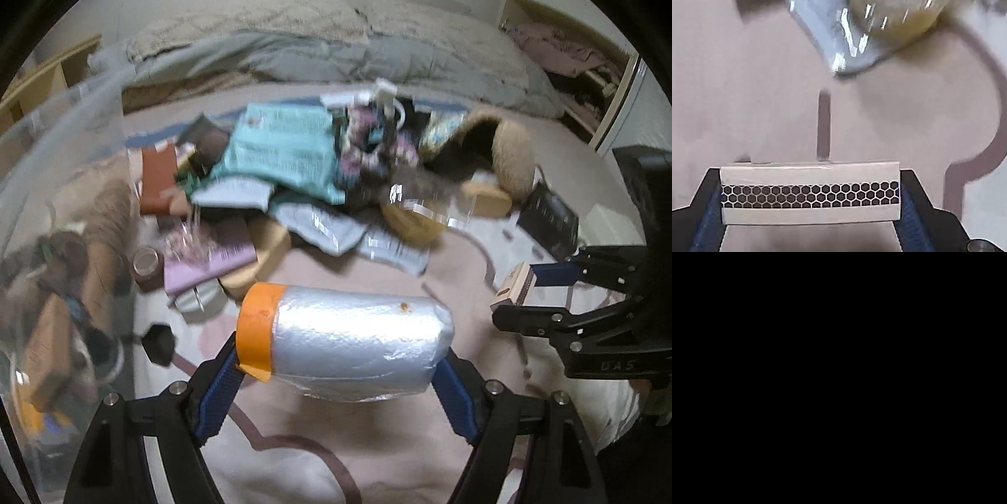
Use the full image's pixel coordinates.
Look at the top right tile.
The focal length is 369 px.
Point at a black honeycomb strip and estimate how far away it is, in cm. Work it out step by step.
Position in the image: (810, 192)
Edges: (808, 164), (811, 225)
Apparent span = √((811 − 808)² + (225 − 164)²) = 61 px
Actual span ≈ 1.9 cm
Depth = focal length × actual span / apparent span = 369 × 1.9 / 61 = 11.5 cm
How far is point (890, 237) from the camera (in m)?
0.166
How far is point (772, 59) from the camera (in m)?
0.219
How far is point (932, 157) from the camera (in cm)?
18.1
